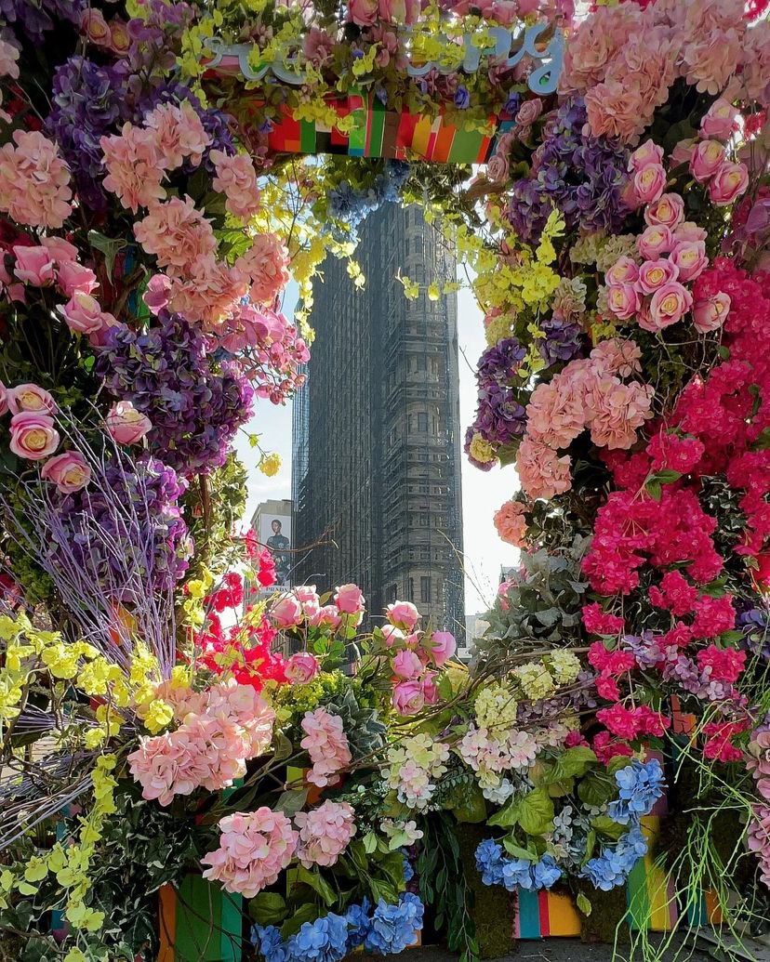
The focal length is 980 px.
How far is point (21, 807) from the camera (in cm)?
169.9
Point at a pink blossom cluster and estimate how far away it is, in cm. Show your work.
Pixel: (579, 412)
Endpoints: (522, 487), (637, 349)
Size in the image = sqrt((637 - 522)^2 + (487 - 349)^2) = 180 px
Actual size ≈ 35.7 cm
Depth = focal length * actual size / size in the image = 980 * 35.7 / 180 = 194.4 cm
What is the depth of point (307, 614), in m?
2.145
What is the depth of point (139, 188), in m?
1.830
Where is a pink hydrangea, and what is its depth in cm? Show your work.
Pixel: (251, 850)
Endpoints: (218, 881), (285, 818)
Size in the image = sqrt((285 - 218)^2 + (881 - 818)^2) = 92 px
Actual size ≈ 15.6 cm
Depth = focal length * actual size / size in the image = 980 * 15.6 / 92 = 166.2 cm
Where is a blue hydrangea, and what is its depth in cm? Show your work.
Pixel: (636, 790)
Endpoints: (617, 822), (656, 758)
Size in the image = sqrt((656 - 617)^2 + (822 - 758)^2) = 75 px
Actual size ≈ 13.7 cm
Depth = focal length * actual size / size in the image = 980 * 13.7 / 75 = 179.0 cm
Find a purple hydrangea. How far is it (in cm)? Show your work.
Pixel: (177, 391)
Endpoints: (121, 326), (227, 451)
Size in the image = sqrt((227 - 121)^2 + (451 - 326)^2) = 164 px
Actual size ≈ 31.5 cm
Depth = focal length * actual size / size in the image = 980 * 31.5 / 164 = 188.2 cm
